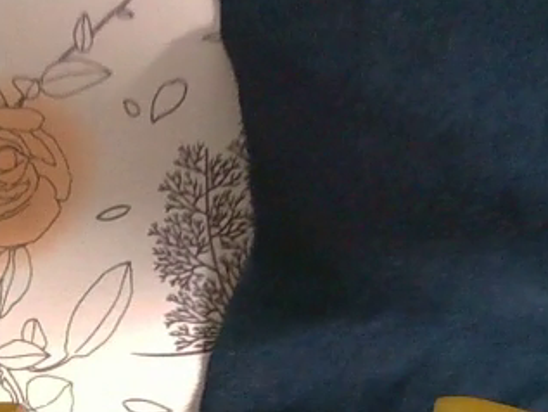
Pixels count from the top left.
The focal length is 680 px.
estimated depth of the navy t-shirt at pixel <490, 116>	123 millimetres
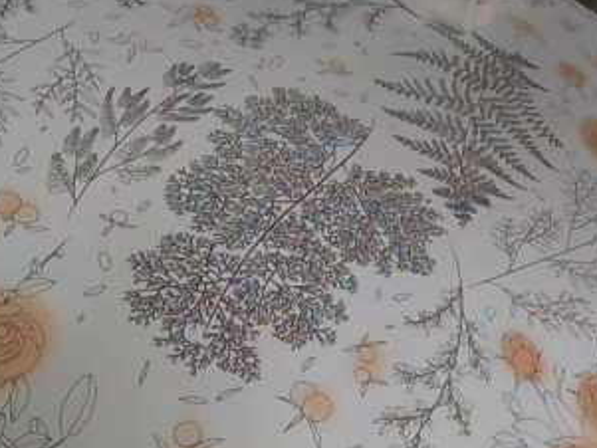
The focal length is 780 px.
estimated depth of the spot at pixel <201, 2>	365 millimetres
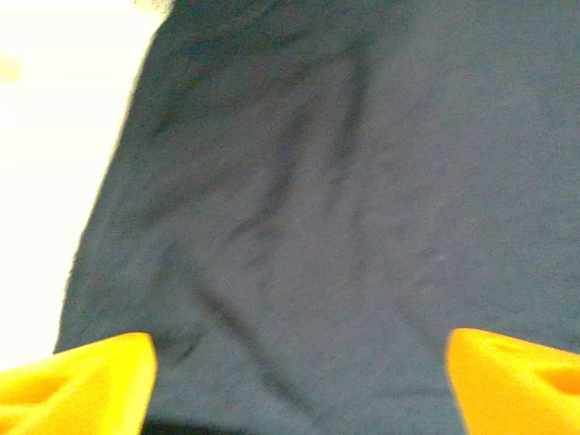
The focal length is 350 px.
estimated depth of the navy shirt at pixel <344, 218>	228 millimetres
